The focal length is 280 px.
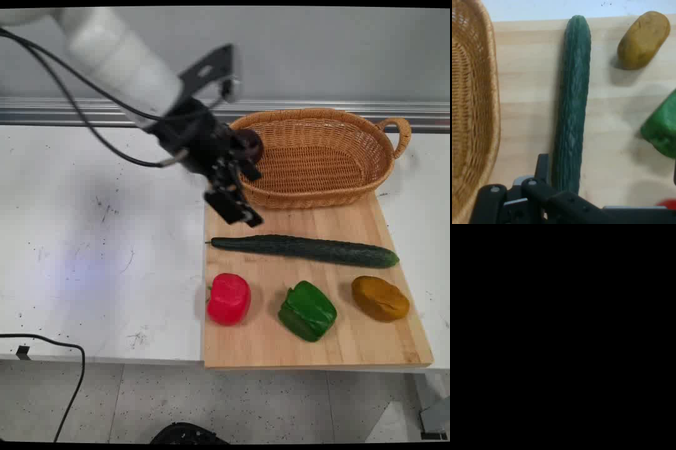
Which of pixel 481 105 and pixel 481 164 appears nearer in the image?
pixel 481 164

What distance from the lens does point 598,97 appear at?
1.290 feet

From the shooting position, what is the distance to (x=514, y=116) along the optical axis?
382 mm

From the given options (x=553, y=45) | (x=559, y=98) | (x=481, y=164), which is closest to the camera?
(x=481, y=164)

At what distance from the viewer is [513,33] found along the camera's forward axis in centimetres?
43.4

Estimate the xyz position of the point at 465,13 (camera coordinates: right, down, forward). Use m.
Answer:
(-0.133, -0.134, 0.387)

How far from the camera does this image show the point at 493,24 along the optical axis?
17.32 inches

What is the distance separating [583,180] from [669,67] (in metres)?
0.207

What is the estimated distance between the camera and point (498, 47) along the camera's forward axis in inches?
16.70

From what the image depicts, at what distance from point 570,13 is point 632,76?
0.145m

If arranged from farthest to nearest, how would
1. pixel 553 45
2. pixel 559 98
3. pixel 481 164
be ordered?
pixel 553 45
pixel 559 98
pixel 481 164

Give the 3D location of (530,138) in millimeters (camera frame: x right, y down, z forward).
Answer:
(-44, 35, 370)

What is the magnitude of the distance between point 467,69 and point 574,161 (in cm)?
20.1

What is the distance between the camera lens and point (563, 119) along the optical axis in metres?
0.347

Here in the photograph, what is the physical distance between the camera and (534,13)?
1.486 ft

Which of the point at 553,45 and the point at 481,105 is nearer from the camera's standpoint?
the point at 481,105

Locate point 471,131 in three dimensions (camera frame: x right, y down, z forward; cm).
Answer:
(-12.0, 2.5, 36.7)

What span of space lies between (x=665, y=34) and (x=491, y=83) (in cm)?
23.0

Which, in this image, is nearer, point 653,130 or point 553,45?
point 653,130

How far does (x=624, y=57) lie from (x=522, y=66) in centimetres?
14.5

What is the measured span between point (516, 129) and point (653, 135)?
0.573 feet

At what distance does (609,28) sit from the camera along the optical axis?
43.8 centimetres

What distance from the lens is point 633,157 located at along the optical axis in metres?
0.361
